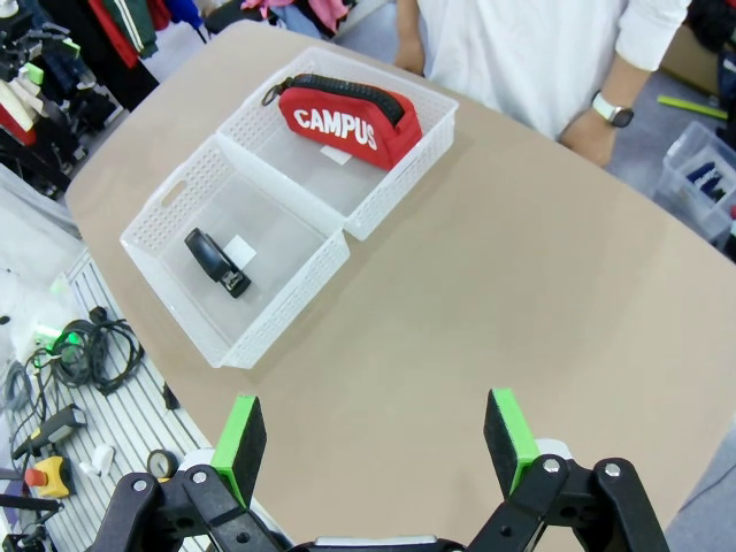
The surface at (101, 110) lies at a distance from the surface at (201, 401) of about 3.17 m.
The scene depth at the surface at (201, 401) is 0.50 m.
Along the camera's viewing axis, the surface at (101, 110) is 2.59 m out.
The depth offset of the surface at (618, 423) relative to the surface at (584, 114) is -0.19 m.
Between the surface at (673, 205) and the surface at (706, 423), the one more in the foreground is the surface at (706, 423).
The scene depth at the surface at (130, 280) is 0.61 m.
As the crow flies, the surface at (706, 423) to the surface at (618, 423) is 0.12 m.
